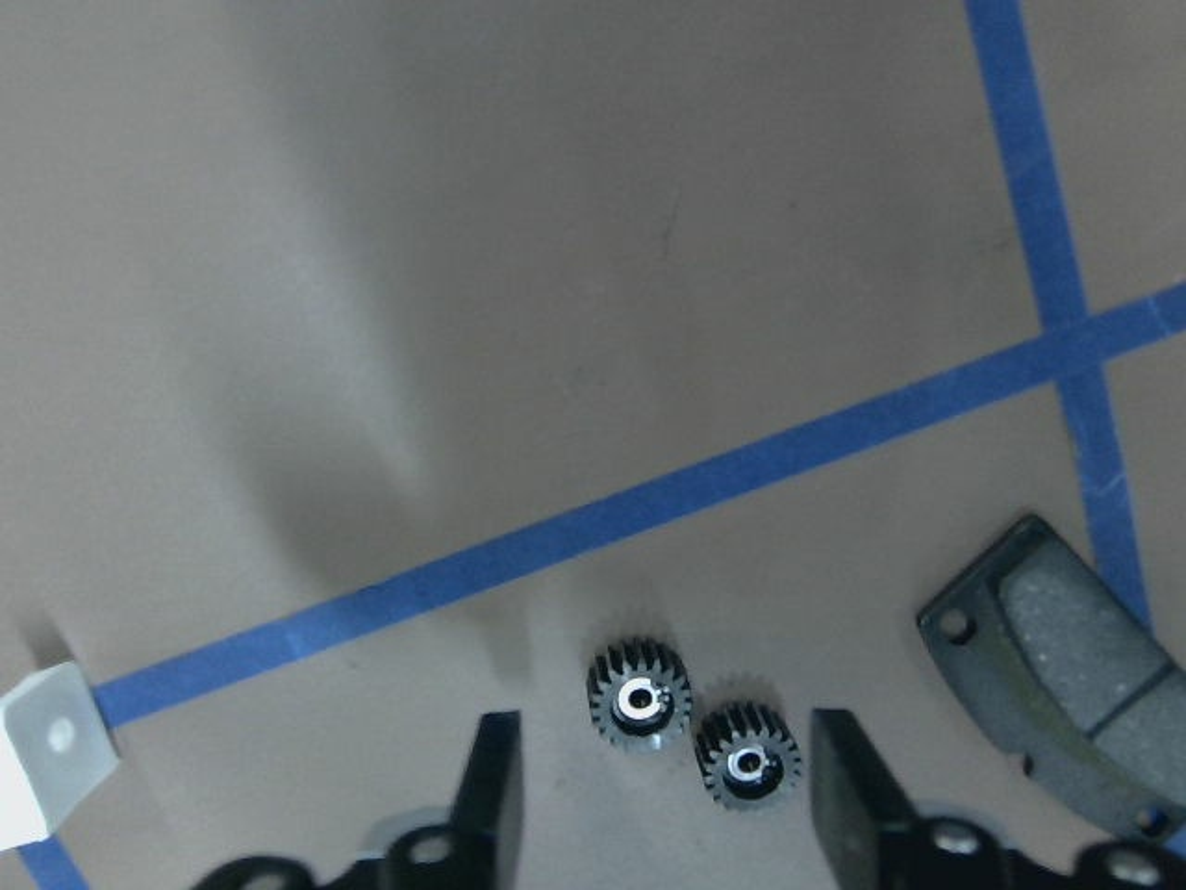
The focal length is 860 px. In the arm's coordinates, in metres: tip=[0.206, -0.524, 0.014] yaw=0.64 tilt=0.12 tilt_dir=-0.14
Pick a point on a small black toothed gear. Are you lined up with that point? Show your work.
Small black toothed gear: pixel (640, 690)
Where the gripper would land: (648, 702)
Gap right in the image: about -0.002 m
Gap up in the image: about 0.003 m
Image right, in the arm's axes = (cos(yaw), sin(yaw)) = (cos(0.64), sin(0.64)) = (0.802, 0.597)
Image up, in the arm's axes = (-sin(yaw), cos(yaw)) = (-0.597, 0.802)
Move = gap right * image right + gap up * image up = -0.002 * (0.802, 0.597) + 0.003 * (-0.597, 0.802) = (-0.003, 0.001) m
Goal = tip + move = (0.206, -0.524) + (-0.003, 0.001) = (0.203, -0.523) m
Distance to move = sqrt((-0.003)^2 + 0.001^2) = 0.003 m
Lined up (within 0.02 m)? 0.003 < 0.02, so yes
